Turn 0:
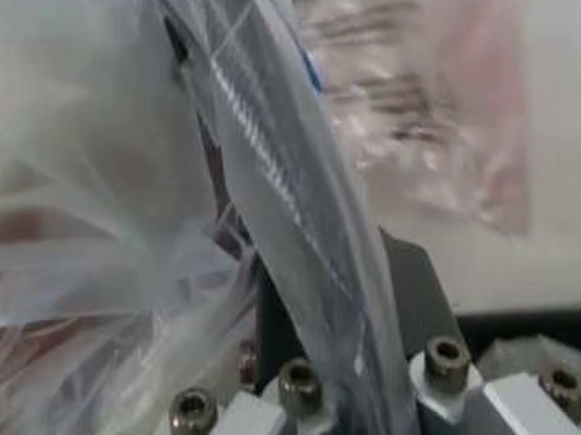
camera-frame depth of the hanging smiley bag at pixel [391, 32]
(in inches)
12.9 in
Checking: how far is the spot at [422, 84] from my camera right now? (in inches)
12.6 in
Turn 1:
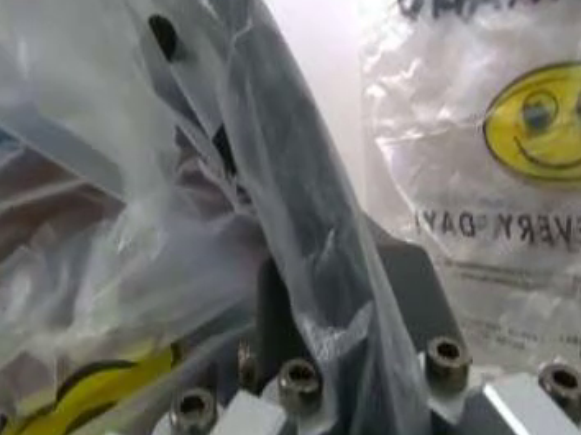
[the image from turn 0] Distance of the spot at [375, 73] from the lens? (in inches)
13.6 in
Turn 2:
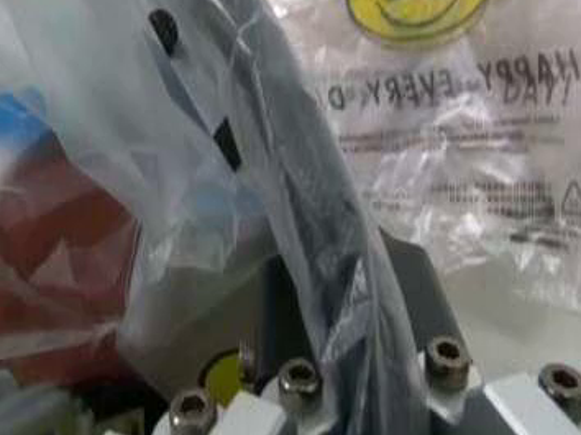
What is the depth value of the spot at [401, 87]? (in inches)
16.0 in
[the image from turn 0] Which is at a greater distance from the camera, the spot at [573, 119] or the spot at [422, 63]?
The spot at [573, 119]
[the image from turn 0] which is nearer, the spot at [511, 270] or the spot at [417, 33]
The spot at [417, 33]
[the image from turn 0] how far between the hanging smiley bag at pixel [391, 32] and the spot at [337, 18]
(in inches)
1.6 in
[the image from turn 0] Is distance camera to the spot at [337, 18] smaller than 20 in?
Yep
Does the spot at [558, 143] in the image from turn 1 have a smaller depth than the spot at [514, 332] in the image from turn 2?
Yep
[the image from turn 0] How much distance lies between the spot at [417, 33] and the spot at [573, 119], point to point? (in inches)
6.2 in
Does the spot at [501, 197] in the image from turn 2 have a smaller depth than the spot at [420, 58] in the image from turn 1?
Yep
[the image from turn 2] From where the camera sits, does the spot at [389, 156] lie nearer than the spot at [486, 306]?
Yep
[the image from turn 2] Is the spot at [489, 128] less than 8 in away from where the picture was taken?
Nope
